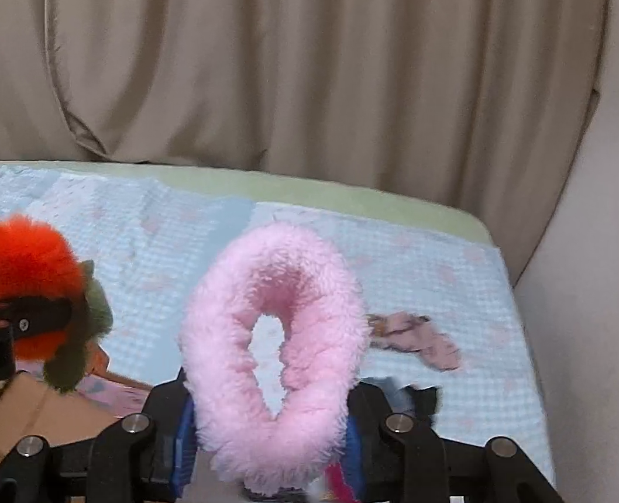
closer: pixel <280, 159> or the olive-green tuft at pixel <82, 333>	the olive-green tuft at pixel <82, 333>
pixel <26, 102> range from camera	69 centimetres
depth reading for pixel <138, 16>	57 centimetres
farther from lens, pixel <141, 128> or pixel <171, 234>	pixel <141, 128>
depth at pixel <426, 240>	62 centimetres
